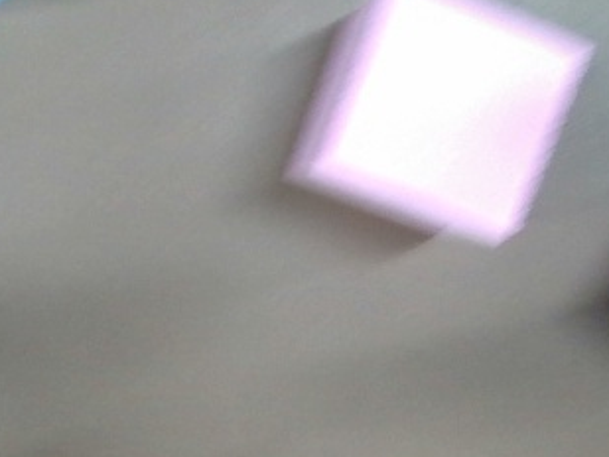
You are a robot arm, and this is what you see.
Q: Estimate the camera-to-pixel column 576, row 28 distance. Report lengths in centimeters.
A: Roughly 29.1 cm.
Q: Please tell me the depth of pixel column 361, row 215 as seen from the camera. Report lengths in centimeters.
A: Roughly 28.3 cm.
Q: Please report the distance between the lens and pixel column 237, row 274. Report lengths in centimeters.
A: Roughly 27.7 cm.
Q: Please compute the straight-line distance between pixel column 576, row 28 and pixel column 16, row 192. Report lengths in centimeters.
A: Roughly 21.1 cm.
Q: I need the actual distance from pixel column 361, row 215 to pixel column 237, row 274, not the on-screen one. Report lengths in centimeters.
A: Roughly 5.0 cm.
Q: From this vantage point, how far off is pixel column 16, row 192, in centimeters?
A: Roughly 26.3 cm.
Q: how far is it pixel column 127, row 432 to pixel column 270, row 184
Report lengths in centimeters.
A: Roughly 10.6 cm.
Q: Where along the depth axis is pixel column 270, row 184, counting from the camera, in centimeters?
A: Roughly 27.7 cm.
